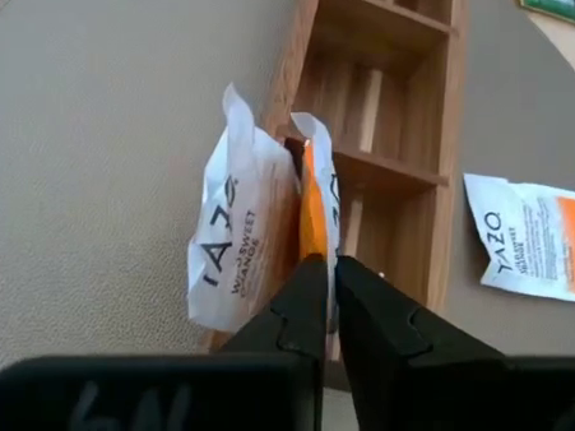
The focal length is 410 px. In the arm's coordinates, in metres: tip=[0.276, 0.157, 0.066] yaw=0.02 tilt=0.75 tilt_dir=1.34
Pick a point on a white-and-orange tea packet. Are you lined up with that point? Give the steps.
White-and-orange tea packet: at (315, 189)
Where the gripper would land if lowered vertically: (278, 311)
Gap right in the picture: about -0.007 m (as if seen from straight overhead; perspective puts the point's pixel right of the landing spot)
Gap up in the picture: about 0.019 m
Picture right, in the arm's axes = (cos(yaw), sin(yaw)) = (cos(0.02), sin(0.02)) = (1.000, 0.020)
Picture up, in the arm's axes = (-sin(yaw), cos(yaw)) = (-0.020, 1.000)
Move = gap right * picture right + gap up * picture up = -0.007 * (1.000, 0.020) + 0.019 * (-0.020, 1.000) = (-0.007, 0.019) m
New position = tip + move = (0.276, 0.157) + (-0.007, 0.019) = (0.269, 0.176) m
Distance to move = sqrt((-0.007)^2 + 0.019^2) = 0.02025 m
Lined up (within 0.02 m)? 0.02025 >= 0.02, so no
